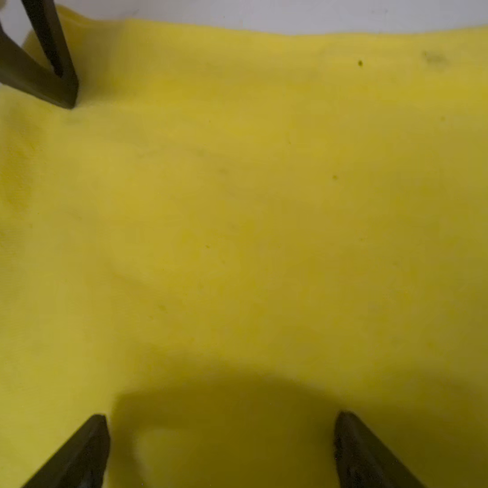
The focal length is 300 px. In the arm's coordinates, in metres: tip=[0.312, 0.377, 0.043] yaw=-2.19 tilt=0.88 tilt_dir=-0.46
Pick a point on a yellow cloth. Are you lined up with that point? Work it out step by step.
Yellow cloth: pixel (301, 227)
Going straight down, the gripper lands at: (220, 430)
Gap right in the picture ≈ 0.032 m
Gap up in the picture ≈ 0.063 m
Picture right, in the arm's axes = (cos(yaw), sin(yaw)) = (cos(-2.19), sin(-2.19)) = (-0.580, -0.814)
Picture up, in the arm's axes = (-sin(yaw), cos(yaw)) = (0.814, -0.580)
Move = gap right × picture right + gap up × picture up = 0.032 × (-0.580, -0.814) + 0.063 × (0.814, -0.580) = (0.033, -0.063) m
Target = tip + move = (0.312, 0.377) + (0.033, -0.063) = (0.345, 0.314) m
Distance to move = √(0.033² + (-0.063)²) = 0.071 m
Lined up (within 0.02 m)? 0.071 ≥ 0.02, so no
